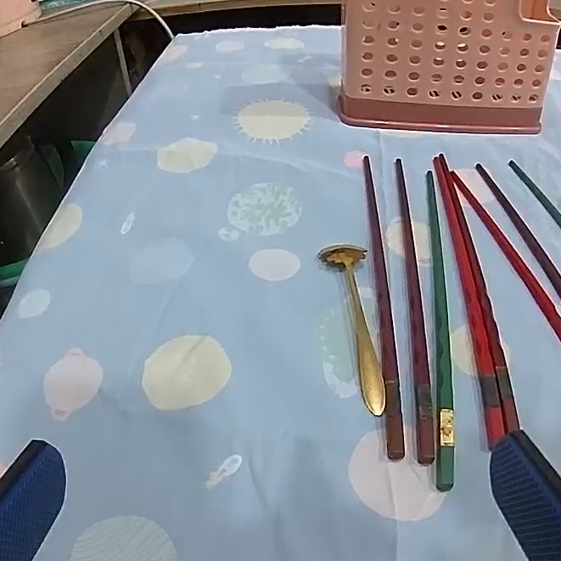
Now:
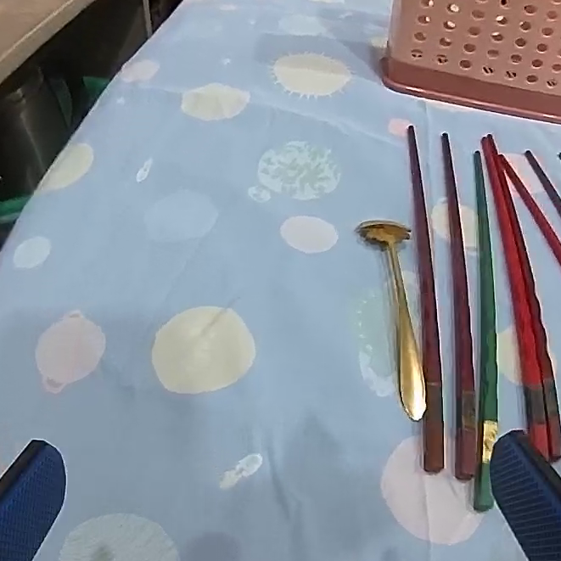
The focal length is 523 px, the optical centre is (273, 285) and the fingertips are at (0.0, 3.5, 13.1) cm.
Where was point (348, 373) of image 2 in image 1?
[314, 381]
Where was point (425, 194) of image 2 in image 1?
[380, 216]
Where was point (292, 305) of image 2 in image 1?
[262, 327]
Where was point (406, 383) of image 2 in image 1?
[365, 383]
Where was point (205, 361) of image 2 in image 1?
[189, 382]
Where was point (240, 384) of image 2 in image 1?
[219, 398]
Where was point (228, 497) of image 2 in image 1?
[214, 494]
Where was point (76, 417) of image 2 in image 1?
[80, 436]
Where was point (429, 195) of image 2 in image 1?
[383, 217]
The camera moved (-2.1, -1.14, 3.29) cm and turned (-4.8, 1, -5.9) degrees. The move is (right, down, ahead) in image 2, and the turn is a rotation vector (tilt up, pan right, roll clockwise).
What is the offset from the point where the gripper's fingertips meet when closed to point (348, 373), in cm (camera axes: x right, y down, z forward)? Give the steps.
In image 1: (314, 381)
Lens distortion: small
Corrected for the turn = (314, 381) rotated by (4.8, -1, 5.9) degrees = (297, 339)
Shift in x = 297 − 348 = -51 px
Pixels from centre = 297 − 273 = 24 px
Depth = (focal length × move right − pixels from centre × move ahead) ÷ shift = (523 × (-2.1) − 24 × 3.29) ÷ (-51) = (-1098.3 − 78.96) ÷ (-51) = -1177.26 ÷ (-51) = 23.1 cm
Right of the camera = (x − centre x) × depth ÷ focal length = (348 − 273) × 23.1 ÷ 523 = 3.3 cm
Down from the camera = (y − centre y) × depth ÷ focal length = (373 − 285) × 23.1 ÷ 523 = 3.9 cm
From the fingertips = (right, down, depth) − fingertips = (3.3, 3.9, 23.1) − (0.0, 3.5, 13.1) = (3.3, 0.4, 10.0) cm
If I closed now, would that point be between the fingertips? no
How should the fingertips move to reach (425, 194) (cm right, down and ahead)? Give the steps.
In image 1: (380, 216)
Lens distortion: too large to triangulate
Depth by eye ≈ 29.9 cm
Right of the camera ≈ 9.1 cm
Down from the camera ≈ -5.4 cm
From the fingertips = (right, down, depth) − fingertips = (9.1, -5.4, 29.9) − (0.0, 3.5, 13.1) = (9.1, -8.9, 16.8) cm
If I closed now, would that point be between the fingertips? no
